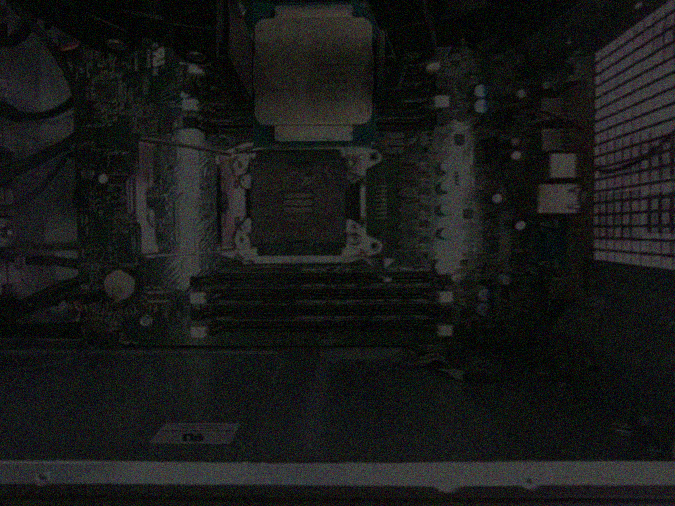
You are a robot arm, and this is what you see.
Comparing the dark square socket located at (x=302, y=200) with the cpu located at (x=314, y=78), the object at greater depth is the dark square socket.
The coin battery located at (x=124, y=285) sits 10.3 in from the camera.
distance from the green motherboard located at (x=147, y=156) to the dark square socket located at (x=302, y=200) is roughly 4.0 in
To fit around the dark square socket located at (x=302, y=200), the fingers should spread 2.3 in.
